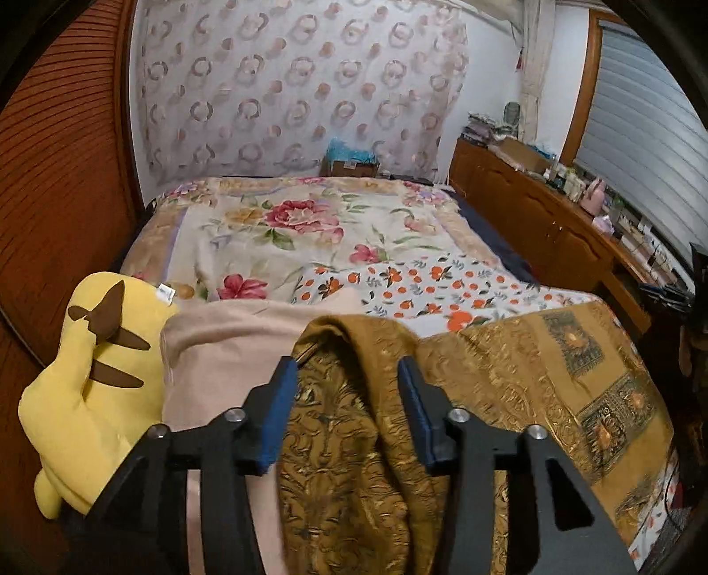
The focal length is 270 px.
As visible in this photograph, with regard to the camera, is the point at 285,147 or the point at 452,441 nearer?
the point at 452,441

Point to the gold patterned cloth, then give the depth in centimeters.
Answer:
(552, 380), 20.4 centimeters

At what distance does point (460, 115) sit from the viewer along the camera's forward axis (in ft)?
5.341

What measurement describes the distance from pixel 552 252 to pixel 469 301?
111.9 cm

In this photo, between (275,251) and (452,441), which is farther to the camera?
(275,251)

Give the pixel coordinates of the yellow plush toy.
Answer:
(84,376)

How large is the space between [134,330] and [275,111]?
166.8 centimetres

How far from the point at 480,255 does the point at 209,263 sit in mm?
885

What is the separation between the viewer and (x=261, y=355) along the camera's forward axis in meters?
0.170

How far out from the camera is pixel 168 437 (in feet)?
0.203

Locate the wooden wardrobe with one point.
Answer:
[53, 186]

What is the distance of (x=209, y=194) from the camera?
3.040 feet

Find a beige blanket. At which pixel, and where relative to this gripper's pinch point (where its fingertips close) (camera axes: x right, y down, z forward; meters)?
(230, 345), offset (-0.080, -0.001, 0.045)

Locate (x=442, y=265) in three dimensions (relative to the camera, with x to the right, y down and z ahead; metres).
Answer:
(0.236, -0.077, 0.645)

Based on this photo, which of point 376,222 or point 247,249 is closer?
point 247,249

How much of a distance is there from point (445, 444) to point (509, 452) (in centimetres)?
2.1

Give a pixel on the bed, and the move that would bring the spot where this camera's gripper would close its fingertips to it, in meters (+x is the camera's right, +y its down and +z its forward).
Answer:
(309, 230), offset (-0.118, -0.244, 0.714)

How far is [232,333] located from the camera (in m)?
0.179

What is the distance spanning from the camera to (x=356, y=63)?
127.9 centimetres

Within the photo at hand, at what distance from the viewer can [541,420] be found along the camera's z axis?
16.9 centimetres

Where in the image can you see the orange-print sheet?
(424, 288)

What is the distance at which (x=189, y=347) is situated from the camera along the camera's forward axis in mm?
183

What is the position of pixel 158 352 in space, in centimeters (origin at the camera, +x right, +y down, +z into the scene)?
(-27.0, 8.0, 32.0)
